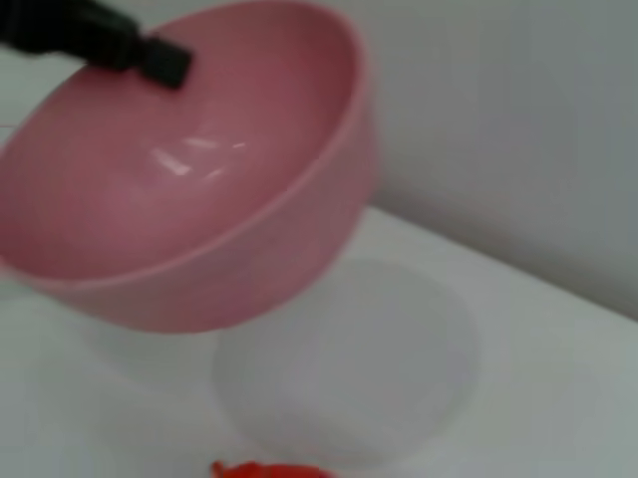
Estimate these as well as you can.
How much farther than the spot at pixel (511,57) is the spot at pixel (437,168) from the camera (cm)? Estimated 9.2 cm.
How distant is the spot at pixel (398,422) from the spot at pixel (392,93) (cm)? roughly 24.7 cm
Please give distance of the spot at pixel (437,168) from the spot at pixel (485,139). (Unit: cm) Estimated: 5.3 cm.
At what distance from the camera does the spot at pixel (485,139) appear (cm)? Approximately 44.4 cm.
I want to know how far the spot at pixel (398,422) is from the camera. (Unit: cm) It's roughly 37.5 cm from the lens.
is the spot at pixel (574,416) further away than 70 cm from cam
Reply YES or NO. NO
